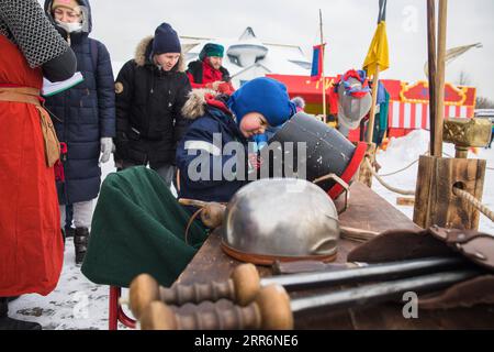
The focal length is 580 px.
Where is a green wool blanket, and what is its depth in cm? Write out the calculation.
Location: (138, 231)
Edges: (126, 286), (153, 171)
Size in the image = √((153 - 126)² + (286 - 171)²) = 118 px
Physical size ≈ 38.1 cm
Distance from the camera = focal length × physical size / size in the image = 580 × 38.1 / 118 = 187.3 cm
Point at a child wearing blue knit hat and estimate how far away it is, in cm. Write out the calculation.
Location: (225, 134)
Edges: (180, 196), (271, 78)
Size in the image = √((271 - 180)² + (196 - 78)²) = 149 px
Physical size ≈ 62.0 cm
Distance from the camera = focal length × physical size / size in the image = 580 × 62.0 / 149 = 241.3 cm
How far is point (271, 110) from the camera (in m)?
2.375
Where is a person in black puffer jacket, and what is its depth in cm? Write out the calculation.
Location: (152, 105)
Edges: (145, 164), (163, 23)
Size in the image = √((163 - 145)² + (164 - 23)²) = 142 px
Physical size ≈ 86.5 cm
Distance from the camera = focal length × physical size / size in the image = 580 × 86.5 / 142 = 353.3 cm
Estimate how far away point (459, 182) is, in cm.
215.7
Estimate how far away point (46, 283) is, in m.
2.429
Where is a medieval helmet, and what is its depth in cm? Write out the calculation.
Location: (282, 223)
Edges: (224, 223), (338, 222)
Size in the image = √((338 - 224)² + (223 - 222)²) = 114 px
Physical size ≈ 31.1 cm
Distance from the camera = focal length × physical size / size in the image = 580 × 31.1 / 114 = 158.2 cm
